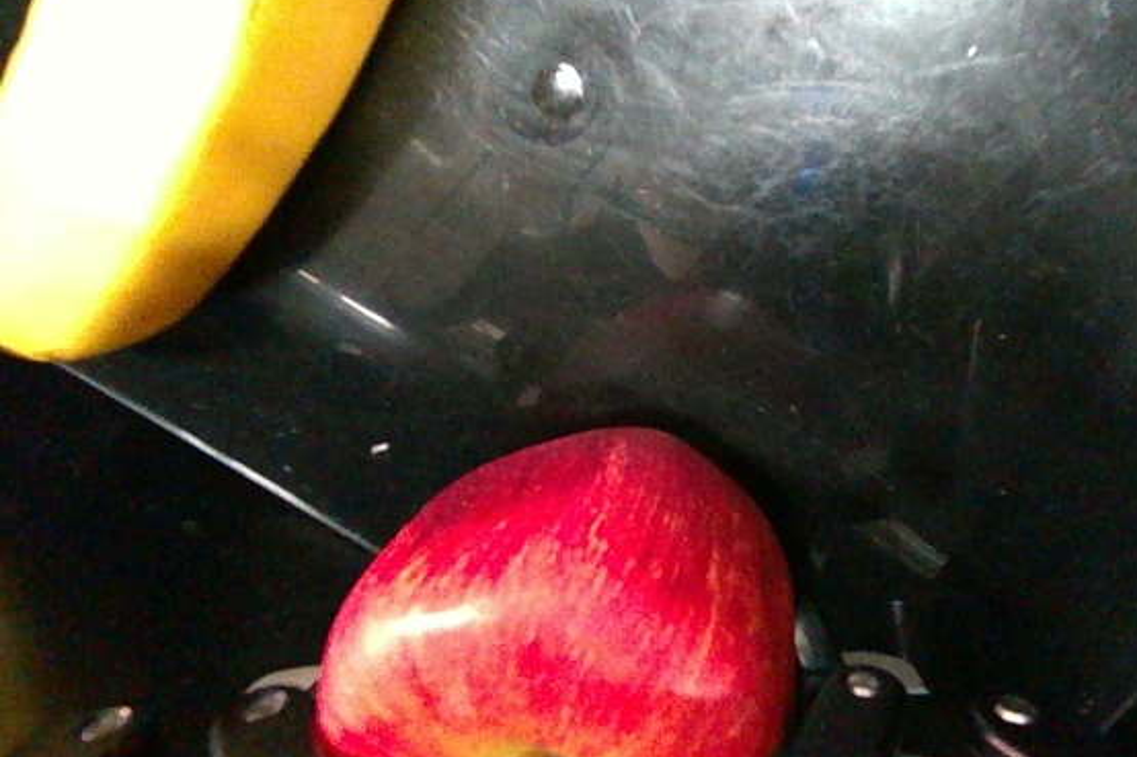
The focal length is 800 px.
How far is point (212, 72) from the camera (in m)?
0.111
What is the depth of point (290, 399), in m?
0.166
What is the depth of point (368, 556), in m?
0.168
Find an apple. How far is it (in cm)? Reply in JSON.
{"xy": [567, 618], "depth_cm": 9.2}
